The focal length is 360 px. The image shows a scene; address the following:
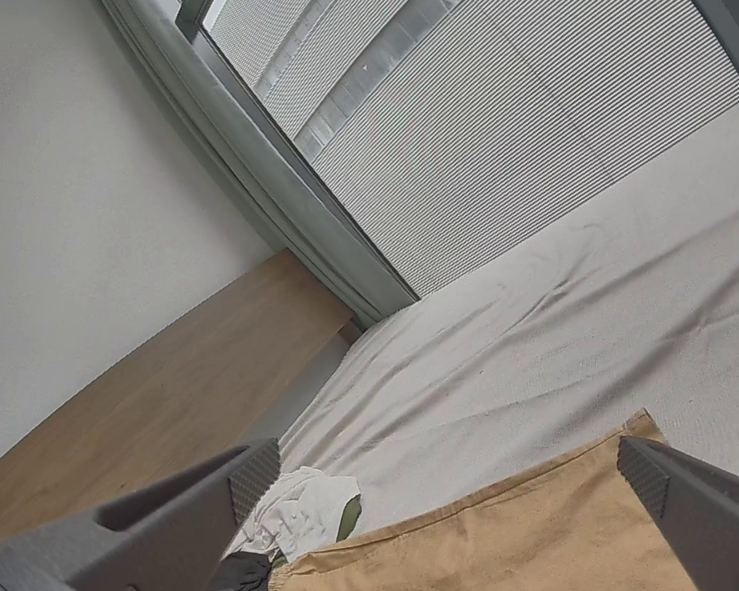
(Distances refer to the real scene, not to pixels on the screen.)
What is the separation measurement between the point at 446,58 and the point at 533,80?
0.917 ft

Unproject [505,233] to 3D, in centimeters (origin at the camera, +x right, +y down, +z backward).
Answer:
(44.3, -20.0, -112.5)

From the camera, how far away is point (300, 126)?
4.479ft

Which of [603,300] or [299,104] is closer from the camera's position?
[603,300]

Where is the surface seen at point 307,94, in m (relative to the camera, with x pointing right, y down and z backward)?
(-0.261, -0.751, -1.280)

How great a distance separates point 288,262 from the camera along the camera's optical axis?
147.4cm

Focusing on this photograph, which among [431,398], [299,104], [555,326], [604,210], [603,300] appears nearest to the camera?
[603,300]

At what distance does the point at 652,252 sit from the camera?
1.371 feet

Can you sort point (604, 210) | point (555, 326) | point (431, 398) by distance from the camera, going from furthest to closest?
point (604, 210) → point (431, 398) → point (555, 326)

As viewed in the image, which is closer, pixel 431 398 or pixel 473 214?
pixel 431 398

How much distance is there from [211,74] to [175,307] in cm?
88.5

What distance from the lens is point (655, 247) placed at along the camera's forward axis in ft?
1.378

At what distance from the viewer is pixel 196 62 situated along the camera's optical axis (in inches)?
49.12

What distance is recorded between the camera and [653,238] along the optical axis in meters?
0.442

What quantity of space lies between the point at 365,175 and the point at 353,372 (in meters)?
0.698

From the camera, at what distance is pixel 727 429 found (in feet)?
0.584

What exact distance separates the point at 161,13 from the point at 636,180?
1.866 m

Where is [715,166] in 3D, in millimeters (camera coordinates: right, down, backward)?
(590, -217, -427)

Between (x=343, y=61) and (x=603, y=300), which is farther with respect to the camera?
(x=343, y=61)

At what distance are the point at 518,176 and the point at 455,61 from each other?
1.349ft

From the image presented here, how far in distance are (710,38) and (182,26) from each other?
1.979 meters

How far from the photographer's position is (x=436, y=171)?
115.7 cm

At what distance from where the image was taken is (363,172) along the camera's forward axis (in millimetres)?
1307
